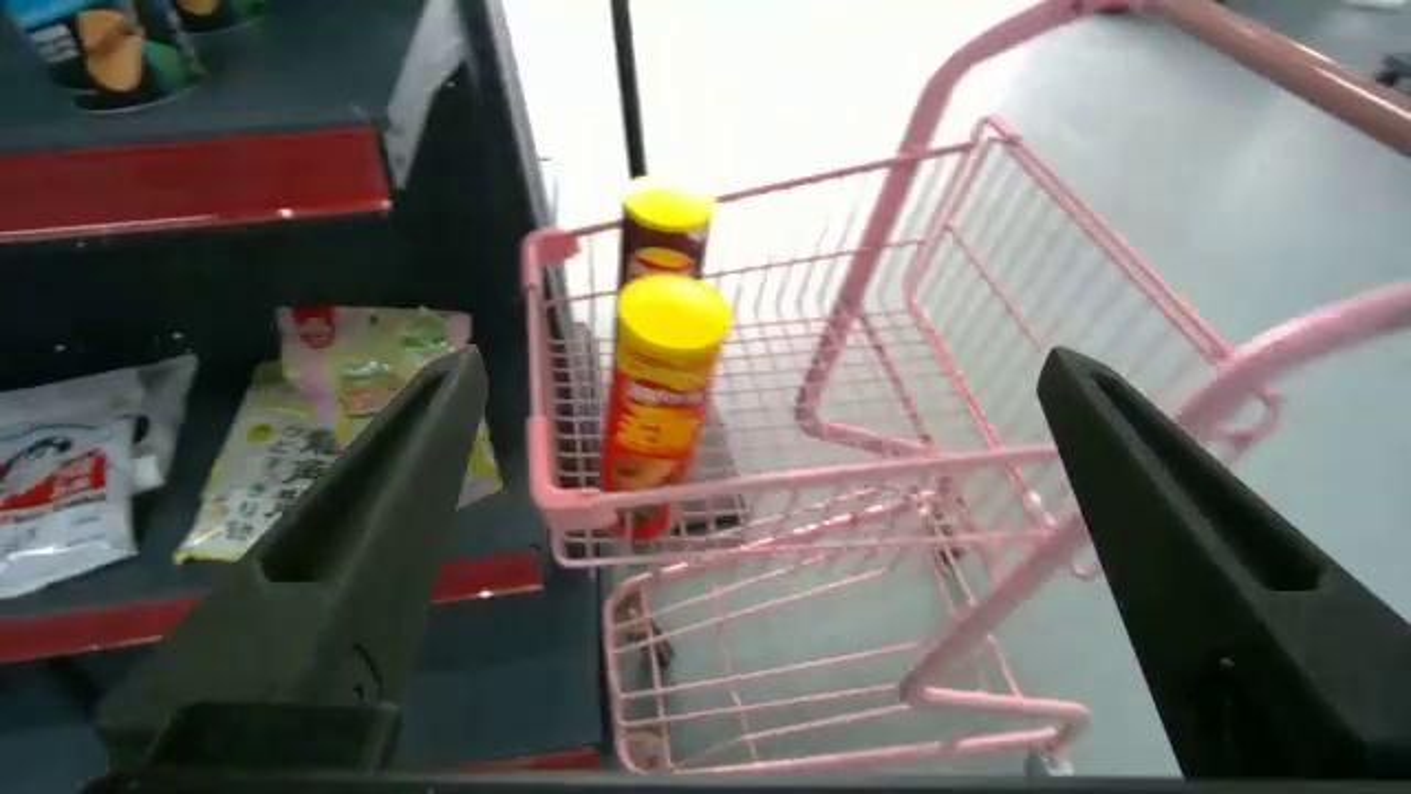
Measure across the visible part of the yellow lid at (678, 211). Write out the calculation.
Real size ≈ 6.3 cm
Edges: (628, 195), (709, 222)
Apparent size = √((709 - 628)² + (222 - 195)²) = 85 px
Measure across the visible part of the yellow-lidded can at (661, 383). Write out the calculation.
Real size ≈ 5.9 cm
Edges: (612, 379), (709, 388)
Apparent size = √((709 - 612)² + (388 - 379)²) = 97 px
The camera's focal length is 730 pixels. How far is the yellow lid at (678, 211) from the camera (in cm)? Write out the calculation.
Distance from the camera = focal length × real size / apparent size = 730 × 6.3 / 85 = 54.1 cm
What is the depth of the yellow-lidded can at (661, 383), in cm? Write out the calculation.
Distance from the camera = focal length × real size / apparent size = 730 × 5.9 / 97 = 44.4 cm
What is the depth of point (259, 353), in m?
0.831
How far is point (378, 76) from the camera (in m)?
0.395
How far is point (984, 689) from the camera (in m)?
1.061
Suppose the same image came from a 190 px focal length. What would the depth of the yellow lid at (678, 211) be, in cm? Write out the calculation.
Distance from the camera = focal length × real size / apparent size = 190 × 6.3 / 85 = 14.1 cm
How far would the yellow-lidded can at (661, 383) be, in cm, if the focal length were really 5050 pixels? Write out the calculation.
Distance from the camera = focal length × real size / apparent size = 5050 × 5.9 / 97 = 307.2 cm
